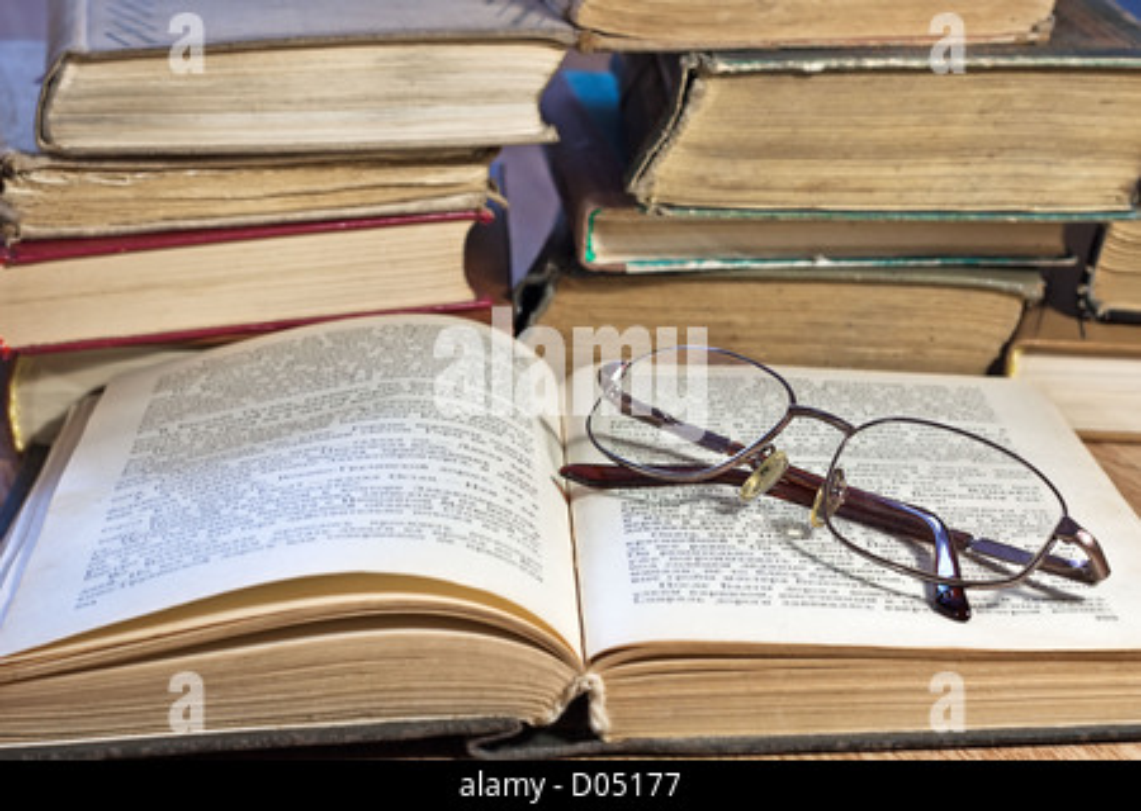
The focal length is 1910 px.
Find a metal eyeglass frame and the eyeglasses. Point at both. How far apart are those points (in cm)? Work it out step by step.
Metal eyeglass frame: at (835, 490), depth ≈ 45.8 cm
Eyeglasses: at (863, 480), depth ≈ 46.9 cm
Gap across the image ≈ 0.9 cm
Depth gap = 46.9 - 45.8 = 1.1 cm
Total distance = √(gap across the image² + depth gap²) = √(0.9² + 1.1²) = 1.4 cm
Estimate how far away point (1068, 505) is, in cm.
46.7
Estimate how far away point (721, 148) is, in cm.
48.1
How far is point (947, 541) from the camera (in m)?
0.45
